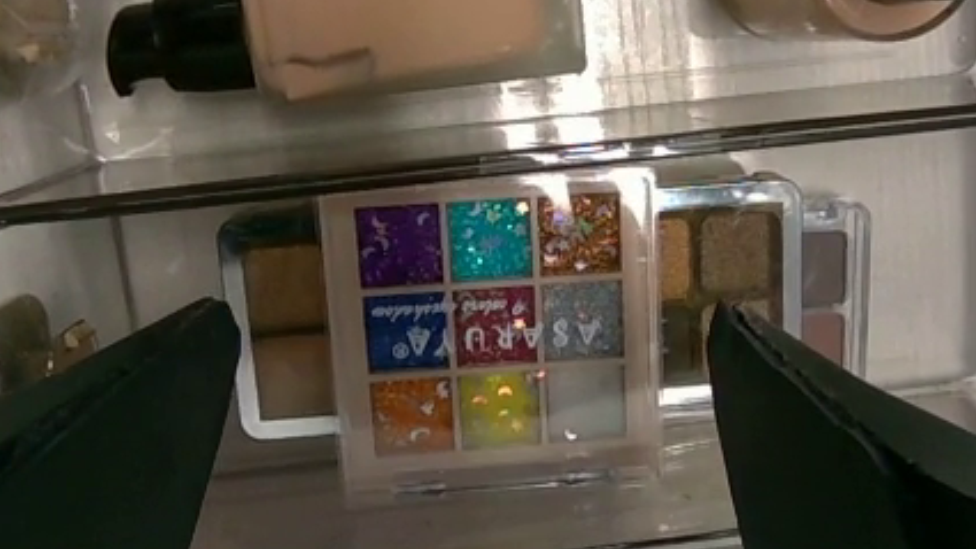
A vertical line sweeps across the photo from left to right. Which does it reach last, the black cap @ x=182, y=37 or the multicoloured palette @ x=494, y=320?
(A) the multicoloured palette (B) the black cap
A
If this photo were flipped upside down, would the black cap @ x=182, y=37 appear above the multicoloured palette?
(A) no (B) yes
A
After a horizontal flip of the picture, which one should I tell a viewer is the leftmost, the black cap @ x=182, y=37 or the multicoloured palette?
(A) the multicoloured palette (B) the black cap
A
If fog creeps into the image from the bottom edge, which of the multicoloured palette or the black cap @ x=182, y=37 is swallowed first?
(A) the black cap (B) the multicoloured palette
B
